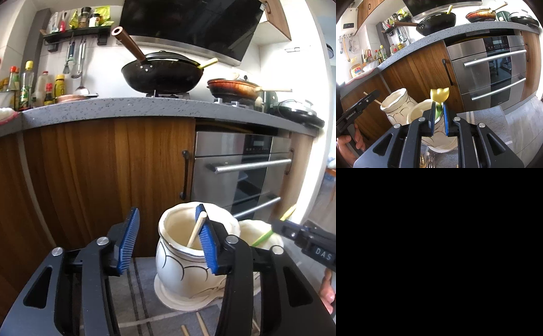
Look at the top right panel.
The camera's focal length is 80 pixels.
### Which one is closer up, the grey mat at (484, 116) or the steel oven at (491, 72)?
The grey mat is closer.

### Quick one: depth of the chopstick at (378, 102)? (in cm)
Somewhere near 14.5 cm.

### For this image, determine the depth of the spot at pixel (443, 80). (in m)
The spot at pixel (443, 80) sits about 0.436 m away.

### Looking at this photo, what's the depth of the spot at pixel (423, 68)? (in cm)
41.5 cm from the camera.

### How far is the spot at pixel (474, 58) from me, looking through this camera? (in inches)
About 14.3 in.

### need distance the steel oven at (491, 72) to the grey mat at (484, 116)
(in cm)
Straight line: 30.3 cm.

